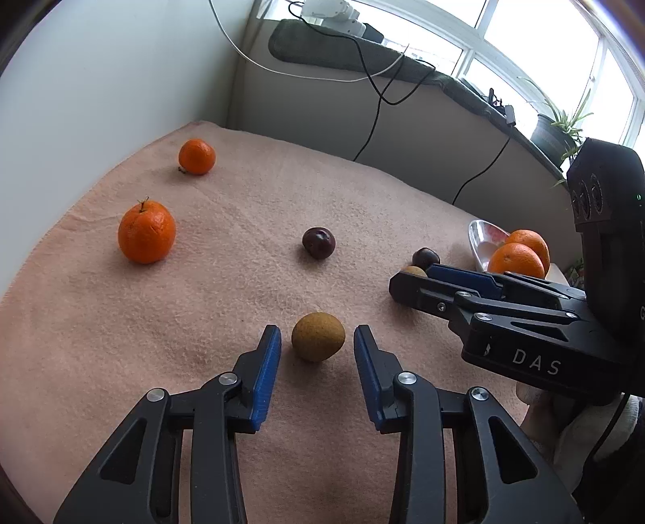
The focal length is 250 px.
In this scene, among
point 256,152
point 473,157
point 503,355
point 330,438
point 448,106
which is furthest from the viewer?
point 473,157

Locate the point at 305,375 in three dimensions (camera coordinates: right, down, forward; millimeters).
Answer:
(-6, 55, 119)

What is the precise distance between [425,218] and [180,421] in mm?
294

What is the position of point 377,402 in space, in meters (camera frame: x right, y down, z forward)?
(0.020, 0.044, 0.072)

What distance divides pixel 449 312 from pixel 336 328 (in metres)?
0.058

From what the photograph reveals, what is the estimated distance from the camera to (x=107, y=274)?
11.4 centimetres

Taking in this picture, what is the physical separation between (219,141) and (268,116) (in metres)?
0.192

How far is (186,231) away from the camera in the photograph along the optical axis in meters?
0.158

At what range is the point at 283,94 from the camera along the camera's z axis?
36.3 cm

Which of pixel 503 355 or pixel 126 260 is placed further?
pixel 126 260

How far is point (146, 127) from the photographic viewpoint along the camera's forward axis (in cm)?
18.9

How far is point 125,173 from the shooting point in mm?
170

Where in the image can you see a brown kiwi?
(319, 337)

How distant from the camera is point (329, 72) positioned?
0.327 m

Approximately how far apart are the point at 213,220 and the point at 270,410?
5.40 inches

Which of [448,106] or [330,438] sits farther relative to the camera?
[448,106]

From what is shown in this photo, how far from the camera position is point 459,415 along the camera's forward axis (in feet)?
0.200

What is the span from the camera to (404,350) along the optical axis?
14.6 centimetres
